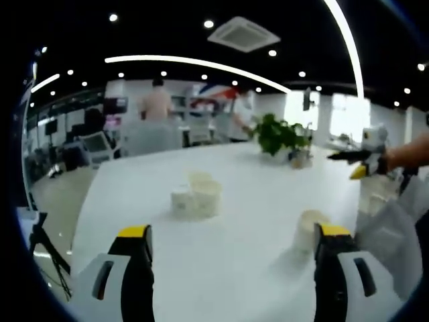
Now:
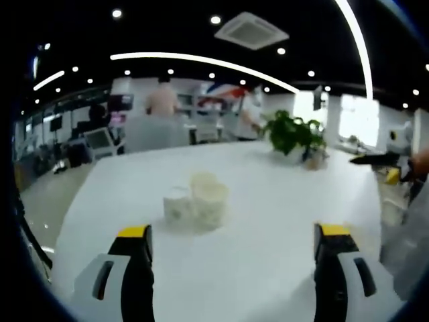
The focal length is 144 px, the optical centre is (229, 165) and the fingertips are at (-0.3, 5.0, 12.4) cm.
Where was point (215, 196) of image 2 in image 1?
[212, 190]
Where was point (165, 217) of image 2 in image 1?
[172, 209]
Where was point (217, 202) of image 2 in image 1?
[214, 196]
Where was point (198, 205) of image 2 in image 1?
[198, 199]
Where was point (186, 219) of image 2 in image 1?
[188, 210]
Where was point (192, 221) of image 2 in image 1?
[193, 213]
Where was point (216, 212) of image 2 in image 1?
[213, 204]
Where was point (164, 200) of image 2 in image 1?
[172, 194]
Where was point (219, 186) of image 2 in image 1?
[214, 183]
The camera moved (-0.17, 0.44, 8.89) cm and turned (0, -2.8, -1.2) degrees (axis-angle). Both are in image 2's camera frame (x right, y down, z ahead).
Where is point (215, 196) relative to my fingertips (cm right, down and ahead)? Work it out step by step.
Match in image 1: (212, 190)
Lens distortion: small
With the camera's turn undone = (212, 190) rotated by (0, 2.8, 1.2) degrees = (219, 190)
Disparity in y = 190 - 196 = -6 px, too small to triangulate
Depth ≈ 28.4 cm
Right of the camera ≈ -2.6 cm
Down from the camera ≈ 6.3 cm
From the fingertips = (right, down, depth) - fingertips = (-2.6, 6.3, 28.4) - (-0.3, 5.0, 12.4) = (-2.3, 1.3, 16.0) cm
Would the fingertips close on that exact spot? no
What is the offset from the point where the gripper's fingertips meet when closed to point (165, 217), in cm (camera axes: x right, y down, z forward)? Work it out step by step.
Match in image 1: (172, 209)
Lens distortion: too large to triangulate
Depth ≈ 27.1 cm
Right of the camera ≈ -13.5 cm
Down from the camera ≈ 11.3 cm
From the fingertips = (right, down, depth) - fingertips = (-13.5, 11.3, 27.1) - (-0.3, 5.0, 12.4) = (-13.2, 6.3, 14.7) cm
Would the fingertips close on that exact spot? no
